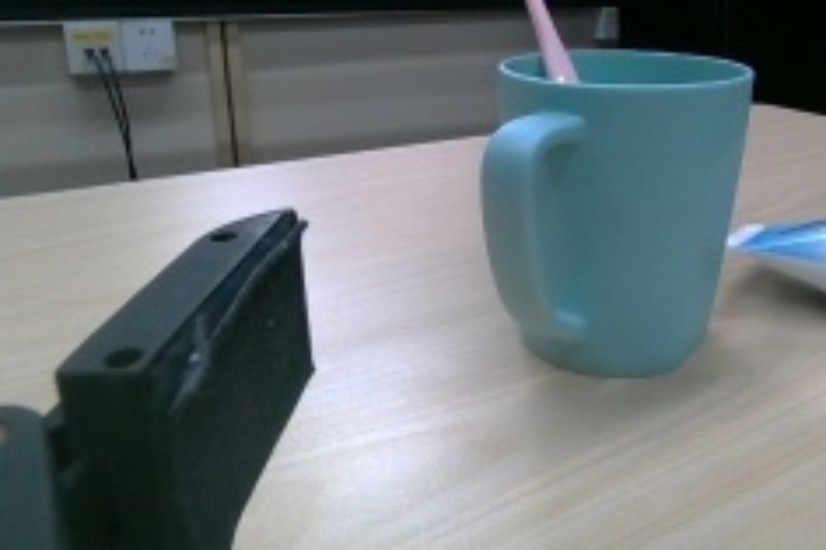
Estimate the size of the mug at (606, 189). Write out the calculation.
True size ≈ 12.4 cm
Edge pixels: (577, 369), (630, 51)
Apparent size = √((630 - 577)² + (369 - 51)²) = 322 px
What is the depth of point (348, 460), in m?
0.21
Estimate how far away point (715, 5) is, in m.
1.54
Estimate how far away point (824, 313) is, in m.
0.31
